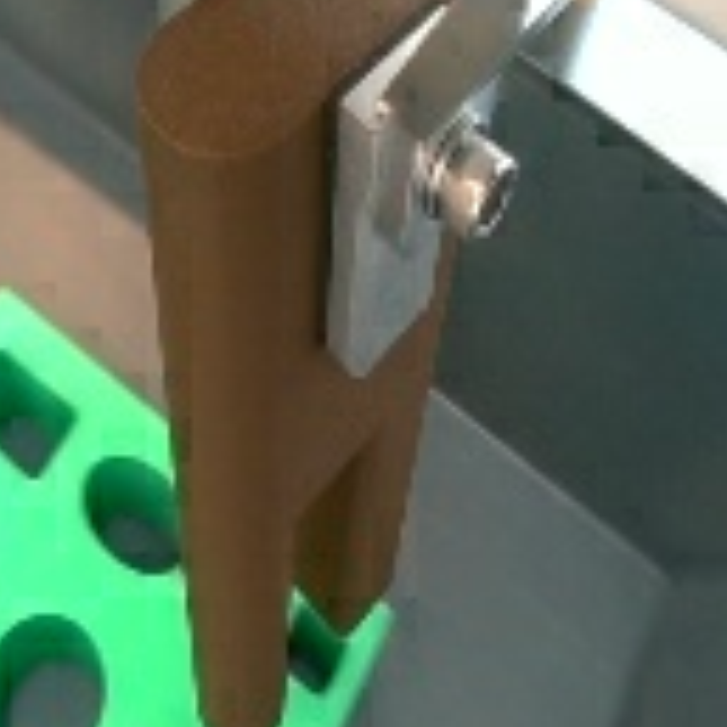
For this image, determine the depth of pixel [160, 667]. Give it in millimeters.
Approximately 368 millimeters.
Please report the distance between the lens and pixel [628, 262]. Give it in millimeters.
Estimated at 431 millimeters.
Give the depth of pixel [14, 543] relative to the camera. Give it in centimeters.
The depth is 37.6 centimeters.
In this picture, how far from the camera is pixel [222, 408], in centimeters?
Roughly 13.9 centimeters from the viewpoint.
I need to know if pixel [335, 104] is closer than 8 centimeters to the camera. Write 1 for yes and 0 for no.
0
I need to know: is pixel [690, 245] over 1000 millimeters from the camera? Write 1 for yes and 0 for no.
0
